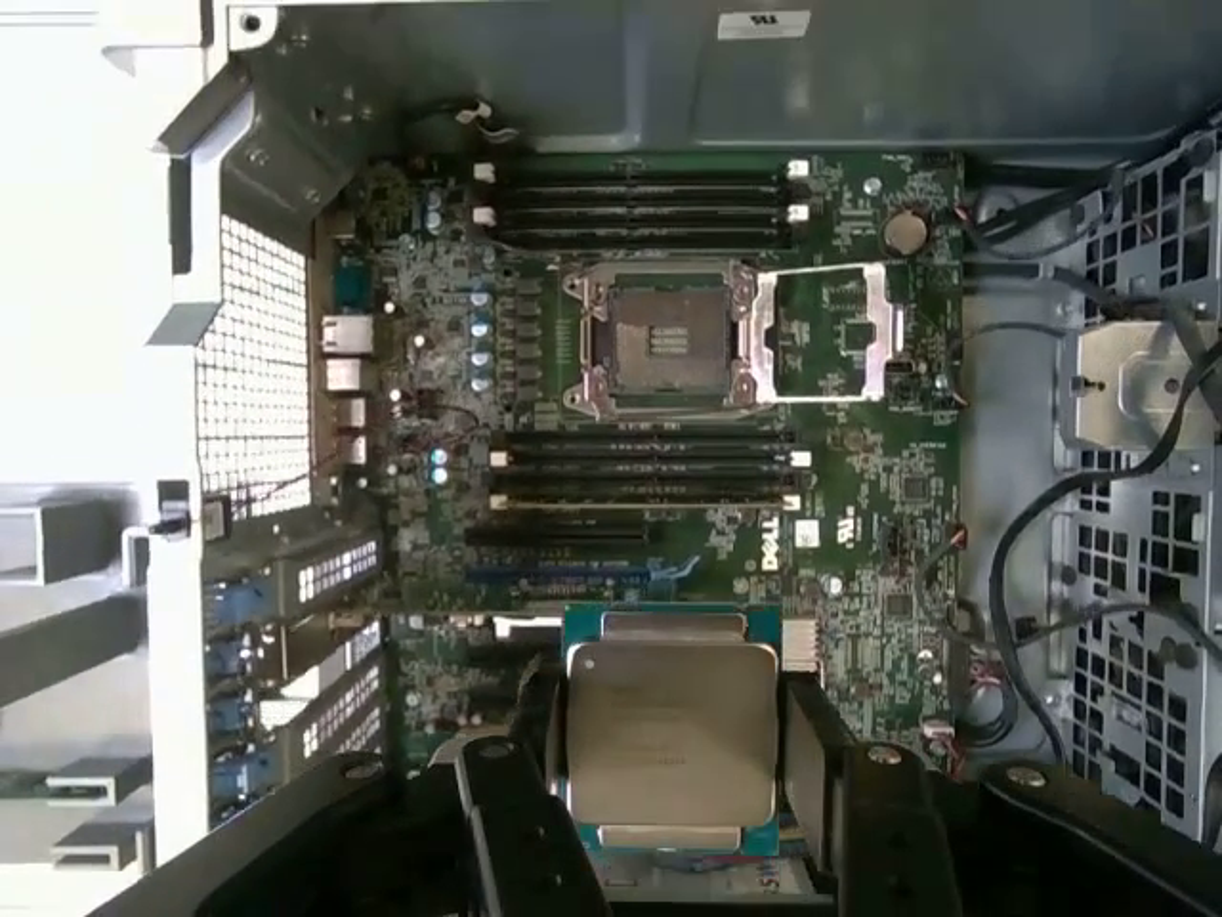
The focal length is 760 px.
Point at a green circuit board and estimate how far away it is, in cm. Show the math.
Position in the image: (499, 329)
Opposite edges: (375, 465), (957, 443)
Apparent size = sqrt((957 - 375)**2 + (465 - 443)**2) = 582 px
Real size ~ 28.7 cm
Distance from the camera = focal length * real size / apparent size = 760 * 28.7 / 582 = 37.5 cm
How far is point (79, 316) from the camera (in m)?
0.399
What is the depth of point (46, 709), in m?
0.403
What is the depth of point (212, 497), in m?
0.241
